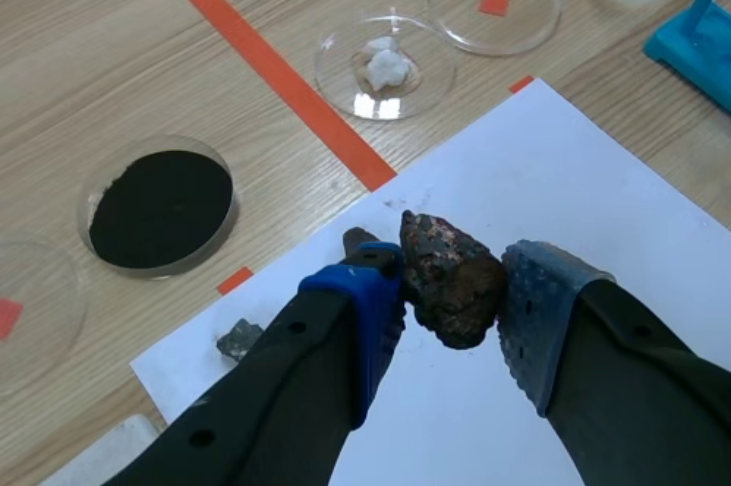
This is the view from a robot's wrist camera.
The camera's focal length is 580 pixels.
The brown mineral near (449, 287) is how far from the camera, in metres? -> 0.129 m
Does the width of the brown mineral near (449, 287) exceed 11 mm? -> yes
